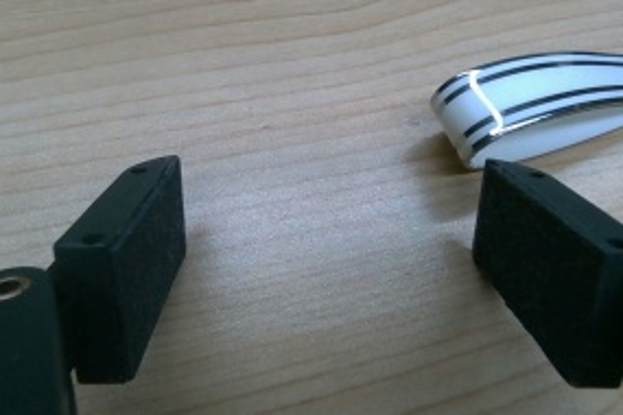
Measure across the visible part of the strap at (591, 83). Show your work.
True span ≈ 2.0 cm
Opposite edges: (585, 53), (602, 135)
Span in the image = √((602 - 585)² + (135 - 53)²) = 84 px
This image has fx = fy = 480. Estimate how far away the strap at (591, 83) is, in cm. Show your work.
Depth = focal length × true span / span in the image = 480 × 2.0 / 84 = 11.4 cm
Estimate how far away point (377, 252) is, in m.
0.107
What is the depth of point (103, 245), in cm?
6.2
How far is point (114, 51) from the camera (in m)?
0.136
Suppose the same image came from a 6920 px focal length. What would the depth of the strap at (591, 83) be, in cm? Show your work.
Depth = focal length × true span / span in the image = 6920 × 2.0 / 84 = 164.8 cm
